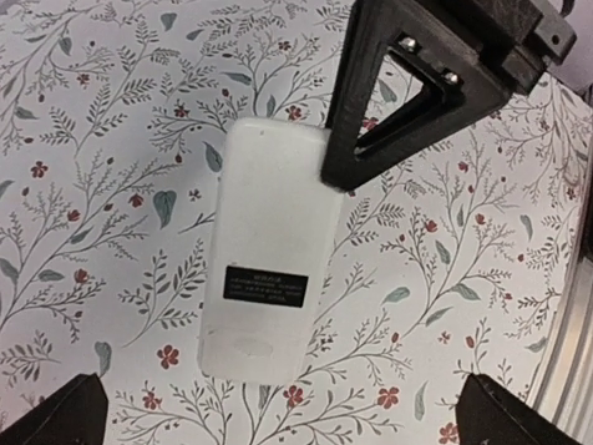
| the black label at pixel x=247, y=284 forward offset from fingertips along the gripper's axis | 8.7cm |
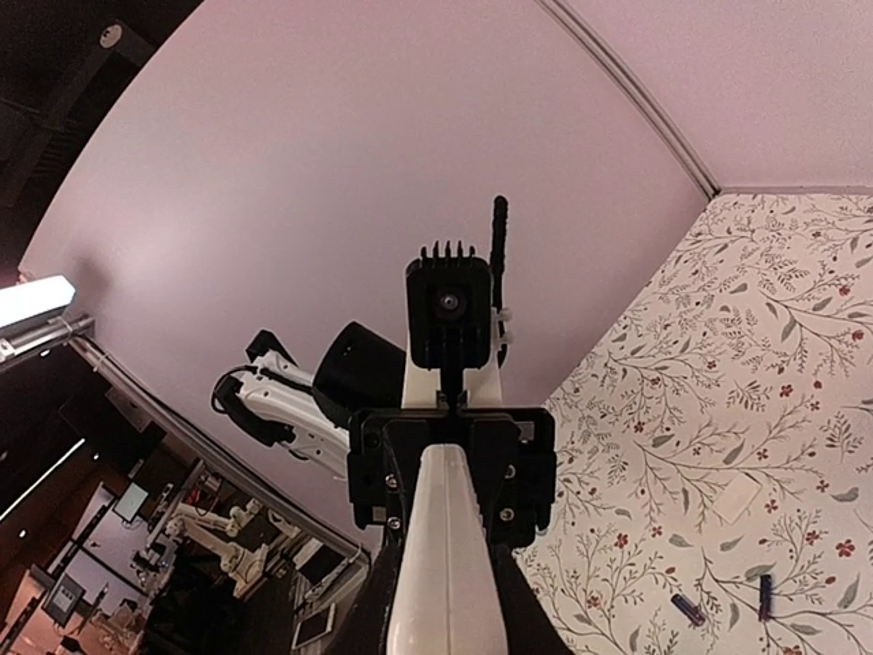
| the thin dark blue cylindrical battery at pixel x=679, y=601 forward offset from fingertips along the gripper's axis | 14.1cm |
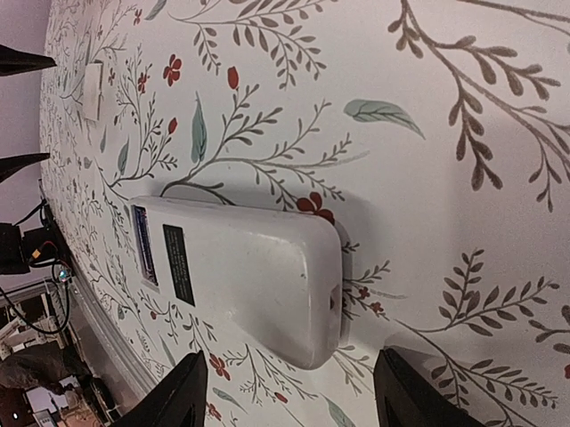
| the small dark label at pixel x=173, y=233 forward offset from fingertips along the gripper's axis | 4.8cm |
